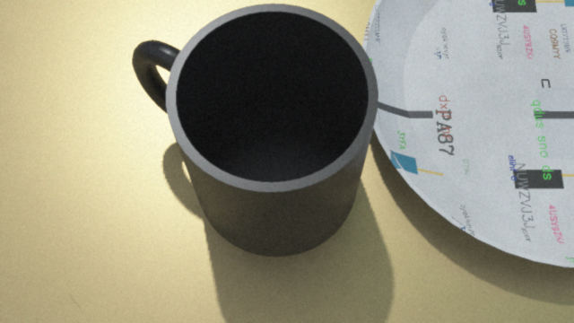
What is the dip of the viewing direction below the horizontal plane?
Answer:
67°.
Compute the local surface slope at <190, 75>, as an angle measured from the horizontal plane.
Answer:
90°.
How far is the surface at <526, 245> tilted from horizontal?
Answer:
39°.
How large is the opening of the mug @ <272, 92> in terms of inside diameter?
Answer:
7.0 cm.
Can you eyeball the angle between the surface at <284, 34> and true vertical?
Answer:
0°.
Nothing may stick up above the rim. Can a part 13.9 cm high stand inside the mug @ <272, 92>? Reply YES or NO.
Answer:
NO.
